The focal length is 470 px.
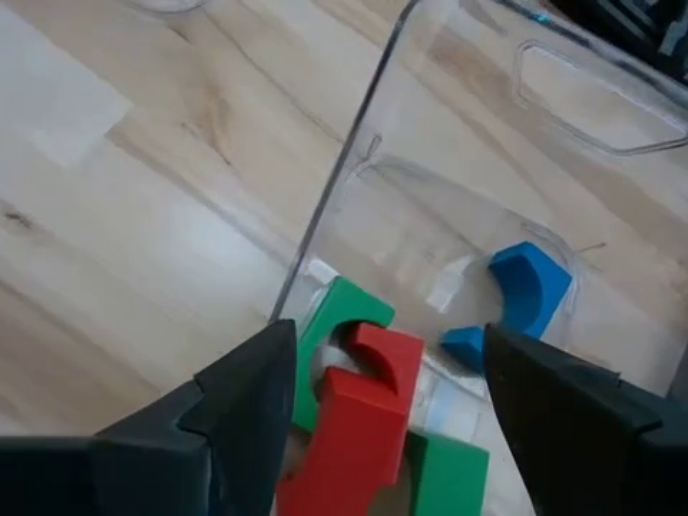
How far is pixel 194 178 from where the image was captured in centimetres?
22.3

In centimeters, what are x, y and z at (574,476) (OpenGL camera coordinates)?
(3.5, -3.3, -6.9)

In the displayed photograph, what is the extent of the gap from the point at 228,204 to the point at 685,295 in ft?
0.909

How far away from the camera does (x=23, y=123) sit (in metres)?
0.210

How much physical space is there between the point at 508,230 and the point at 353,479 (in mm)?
158

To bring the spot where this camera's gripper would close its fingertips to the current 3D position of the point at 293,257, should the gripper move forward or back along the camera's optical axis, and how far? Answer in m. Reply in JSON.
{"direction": "forward", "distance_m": 0.118}

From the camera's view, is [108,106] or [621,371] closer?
[108,106]

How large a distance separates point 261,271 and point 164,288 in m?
0.044

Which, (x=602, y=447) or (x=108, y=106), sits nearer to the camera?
(x=602, y=447)

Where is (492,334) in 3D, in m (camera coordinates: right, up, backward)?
(0.032, -0.017, -0.101)

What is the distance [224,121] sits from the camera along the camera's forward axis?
23.2 centimetres

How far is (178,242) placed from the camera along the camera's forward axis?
216 mm

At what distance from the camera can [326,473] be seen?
0.174 metres

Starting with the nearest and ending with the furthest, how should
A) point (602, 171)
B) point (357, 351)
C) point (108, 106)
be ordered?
point (357, 351) → point (108, 106) → point (602, 171)

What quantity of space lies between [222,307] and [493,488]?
0.524 feet

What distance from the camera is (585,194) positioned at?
0.906ft

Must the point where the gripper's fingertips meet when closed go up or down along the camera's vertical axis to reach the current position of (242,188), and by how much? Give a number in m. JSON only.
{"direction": "up", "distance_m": 0.053}

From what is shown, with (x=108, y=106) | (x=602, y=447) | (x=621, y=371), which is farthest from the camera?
(x=621, y=371)

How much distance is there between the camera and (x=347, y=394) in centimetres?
17.2

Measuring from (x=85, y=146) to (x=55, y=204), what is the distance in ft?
0.097

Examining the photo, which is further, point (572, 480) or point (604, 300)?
point (604, 300)

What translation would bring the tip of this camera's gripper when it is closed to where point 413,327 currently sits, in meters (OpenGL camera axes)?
(0.022, -0.016, -0.125)

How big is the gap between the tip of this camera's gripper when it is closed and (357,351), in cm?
9.4

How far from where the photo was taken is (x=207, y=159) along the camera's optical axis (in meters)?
0.226

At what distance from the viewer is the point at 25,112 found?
8.31 inches

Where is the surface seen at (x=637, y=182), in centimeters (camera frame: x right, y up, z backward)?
(18.5, 4.8, -28.8)

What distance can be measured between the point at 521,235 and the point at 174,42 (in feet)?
0.691
